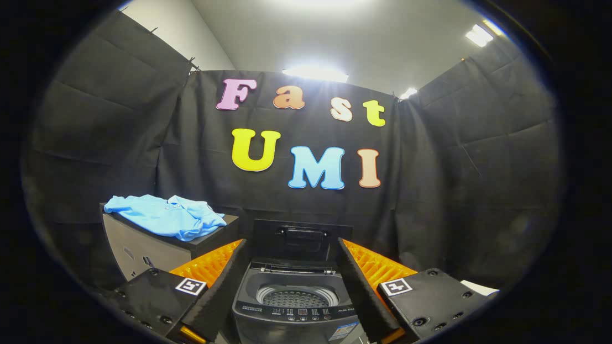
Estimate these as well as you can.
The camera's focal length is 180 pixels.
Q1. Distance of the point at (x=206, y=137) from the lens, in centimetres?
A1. Its depth is about 104.7cm.

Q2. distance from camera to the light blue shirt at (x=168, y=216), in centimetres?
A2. About 33.9cm.

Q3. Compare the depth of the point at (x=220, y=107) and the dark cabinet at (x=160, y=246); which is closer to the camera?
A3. The closer one is the dark cabinet at (x=160, y=246).

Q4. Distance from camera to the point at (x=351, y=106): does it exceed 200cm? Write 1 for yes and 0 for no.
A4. 0

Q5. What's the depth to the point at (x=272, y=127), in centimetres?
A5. Depth: 118.2cm.

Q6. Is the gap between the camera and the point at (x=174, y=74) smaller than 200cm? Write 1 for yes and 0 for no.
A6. 1

